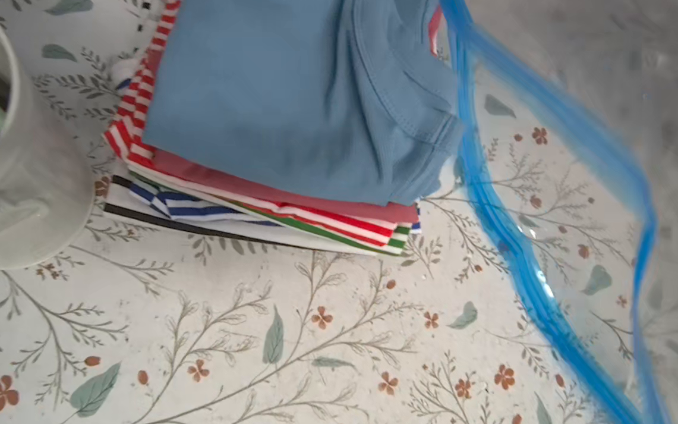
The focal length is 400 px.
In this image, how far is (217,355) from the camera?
0.245 m

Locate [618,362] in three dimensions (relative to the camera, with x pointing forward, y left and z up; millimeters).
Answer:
(338, -221, -114)

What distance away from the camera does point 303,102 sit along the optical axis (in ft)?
0.834

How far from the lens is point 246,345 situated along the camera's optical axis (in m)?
0.253

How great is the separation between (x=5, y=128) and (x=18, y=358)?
0.477ft

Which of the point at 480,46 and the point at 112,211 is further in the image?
the point at 480,46

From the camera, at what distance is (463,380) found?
0.293 m

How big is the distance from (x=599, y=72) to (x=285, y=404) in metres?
0.414

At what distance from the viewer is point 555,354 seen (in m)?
0.322

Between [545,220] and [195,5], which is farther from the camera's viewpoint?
[545,220]

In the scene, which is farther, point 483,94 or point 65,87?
point 483,94

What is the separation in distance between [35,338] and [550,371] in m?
0.357

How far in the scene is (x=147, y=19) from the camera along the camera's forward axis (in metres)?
0.283

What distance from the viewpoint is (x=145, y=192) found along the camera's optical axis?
0.242 m

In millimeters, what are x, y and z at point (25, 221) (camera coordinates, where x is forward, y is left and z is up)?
(170, 144, -4)

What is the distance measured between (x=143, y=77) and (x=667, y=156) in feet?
1.538

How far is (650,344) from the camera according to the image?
0.352 meters

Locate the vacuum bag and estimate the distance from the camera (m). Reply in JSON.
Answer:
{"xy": [655, 96], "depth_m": 0.439}
